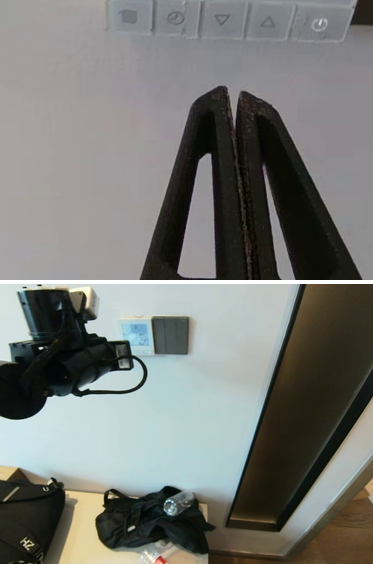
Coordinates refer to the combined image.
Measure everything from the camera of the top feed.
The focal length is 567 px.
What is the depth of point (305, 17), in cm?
19.4
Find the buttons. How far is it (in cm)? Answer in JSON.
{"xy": [222, 18], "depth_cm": 19.3}
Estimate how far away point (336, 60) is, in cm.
22.5
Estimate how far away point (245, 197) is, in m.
0.101
